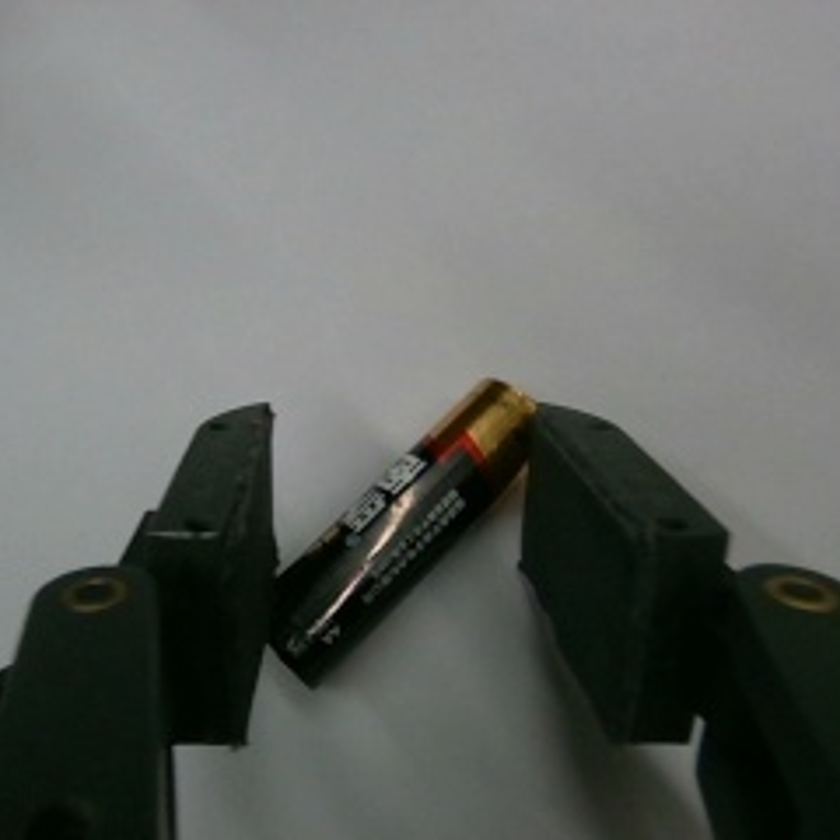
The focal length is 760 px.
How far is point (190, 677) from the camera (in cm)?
7.1
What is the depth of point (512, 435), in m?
0.101
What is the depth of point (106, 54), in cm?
17.4
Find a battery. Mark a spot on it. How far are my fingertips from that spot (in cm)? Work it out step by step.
Where the fingertips would meet: at (398, 463), depth ≈ 11.2 cm
Battery: at (379, 551), depth ≈ 9.9 cm
Forward = object depth - fingertip depth = 9.9 - 11.2 = -1.3 cm
Right of the fingertips ≈ -0.3 cm
Down from the fingertips ≈ 1.1 cm
Distance = sqrt(forward^2 + right^2 + down^2) = sqrt((-1.3)^2 + (-0.3)^2 + 1.1^2) = 1.7 cm
